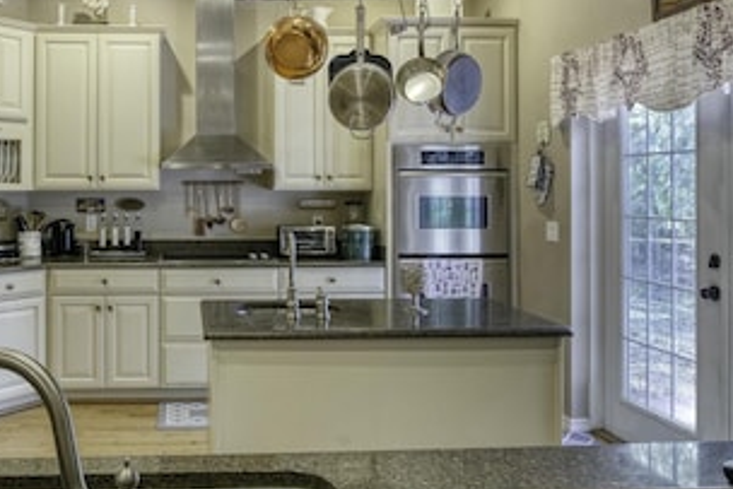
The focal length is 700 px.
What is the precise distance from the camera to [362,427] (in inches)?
98.5

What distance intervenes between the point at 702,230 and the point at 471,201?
4.81ft

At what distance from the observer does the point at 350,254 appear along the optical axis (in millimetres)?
4529

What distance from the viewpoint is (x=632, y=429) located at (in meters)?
3.72

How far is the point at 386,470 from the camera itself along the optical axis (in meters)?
1.15

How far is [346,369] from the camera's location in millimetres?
2467

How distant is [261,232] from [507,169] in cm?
162

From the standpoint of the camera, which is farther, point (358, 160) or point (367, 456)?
point (358, 160)

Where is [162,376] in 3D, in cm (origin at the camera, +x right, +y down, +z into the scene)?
(-124, 80, 412)

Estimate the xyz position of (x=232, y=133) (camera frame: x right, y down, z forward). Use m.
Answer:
(-0.90, -0.74, 4.53)

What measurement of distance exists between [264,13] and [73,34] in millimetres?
1340

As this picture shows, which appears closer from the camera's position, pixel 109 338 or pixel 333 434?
pixel 333 434

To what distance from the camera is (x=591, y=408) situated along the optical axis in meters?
4.00

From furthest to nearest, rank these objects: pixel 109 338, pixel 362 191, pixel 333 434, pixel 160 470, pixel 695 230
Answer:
pixel 362 191
pixel 109 338
pixel 695 230
pixel 333 434
pixel 160 470

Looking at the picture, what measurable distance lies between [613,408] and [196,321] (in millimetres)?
2238

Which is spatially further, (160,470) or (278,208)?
(278,208)

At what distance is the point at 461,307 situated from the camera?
2.94 meters

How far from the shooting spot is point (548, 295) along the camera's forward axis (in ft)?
13.6

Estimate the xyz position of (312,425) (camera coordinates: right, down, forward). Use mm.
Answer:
(-205, 613, 2462)

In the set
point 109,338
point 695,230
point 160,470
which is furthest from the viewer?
point 109,338

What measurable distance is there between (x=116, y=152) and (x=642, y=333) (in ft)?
9.88

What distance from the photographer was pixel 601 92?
352 centimetres

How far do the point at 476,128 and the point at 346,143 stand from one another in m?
0.80
